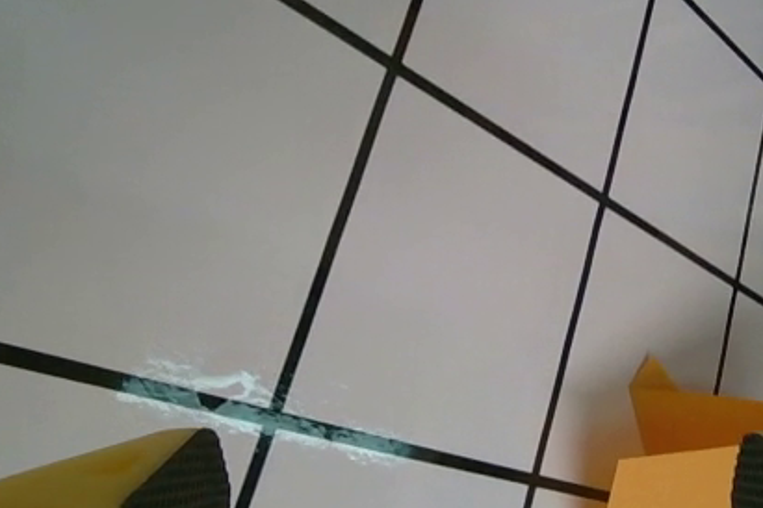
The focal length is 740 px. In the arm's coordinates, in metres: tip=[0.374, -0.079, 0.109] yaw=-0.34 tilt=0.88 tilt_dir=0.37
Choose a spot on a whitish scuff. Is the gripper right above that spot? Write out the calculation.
Whitish scuff: pixel (214, 388)
Spot straight below the gripper: (181, 367)
Error right in the image ≈ 0.008 m
Error up in the image ≈ -0.006 m
Image right, in the arm's axes = (cos(yaw), sin(yaw)) = (cos(-0.34), sin(-0.34)) = (0.943, -0.333)
Image up, in the arm's axes = (-sin(yaw), cos(yaw)) = (0.333, 0.943)
Move = error right * image right + error up * image up = 0.008 * (0.943, -0.333) + (-0.006) * (0.333, 0.943) = (0.006, -0.008) m
Goal = tip + move = (0.374, -0.079) + (0.006, -0.008) = (0.380, -0.087) m
Length of the move = sqrt(0.006^2 + (-0.008)^2) = 0.010 m
Lined up (within 0.02 m)? 0.010 < 0.02, so yes
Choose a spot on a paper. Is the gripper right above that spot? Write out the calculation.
Paper: pixel (697, 481)
Spot straight below the gripper: (181, 367)
Error right in the image ≈ 0.164 m
Error up in the image ≈ -0.052 m
Image right, in the arm's axes = (cos(yaw), sin(yaw)) = (cos(-0.34), sin(-0.34)) = (0.943, -0.333)
Image up, in the arm's axes = (-sin(yaw), cos(yaw)) = (0.333, 0.943)
Move = error right * image right + error up * image up = 0.164 * (0.943, -0.333) + (-0.052) * (0.333, 0.943) = (0.137, -0.104) m
Goal = tip + move = (0.374, -0.079) + (0.137, -0.104) = (0.511, -0.183) m
Length of the move = sqrt(0.137^2 + (-0.104)^2) = 0.172 m
Lined up (within 0.02 m)? 0.172 >= 0.02, so no
